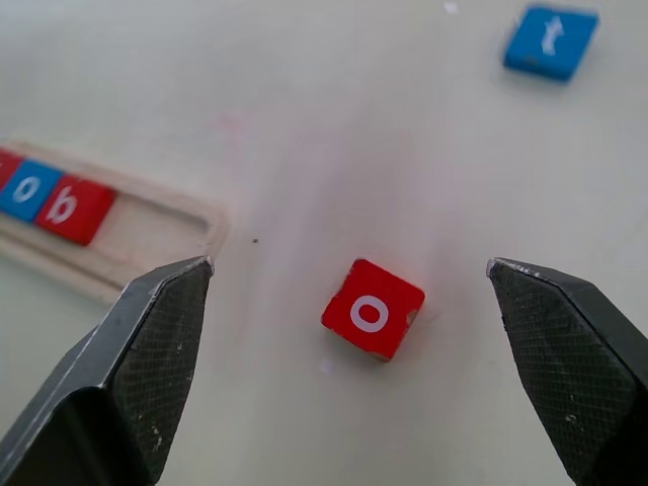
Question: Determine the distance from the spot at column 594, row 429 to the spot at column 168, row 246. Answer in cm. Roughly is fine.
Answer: My estimate is 18cm.

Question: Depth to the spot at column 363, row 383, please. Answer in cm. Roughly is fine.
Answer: Close to 16cm.

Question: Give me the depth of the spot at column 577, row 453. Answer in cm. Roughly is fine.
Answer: Approximately 7cm.

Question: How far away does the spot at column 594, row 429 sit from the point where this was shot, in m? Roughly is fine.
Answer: Roughly 0.06m.

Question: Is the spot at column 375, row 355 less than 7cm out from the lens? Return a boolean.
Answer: False

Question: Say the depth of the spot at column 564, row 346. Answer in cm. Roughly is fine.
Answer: Close to 7cm.

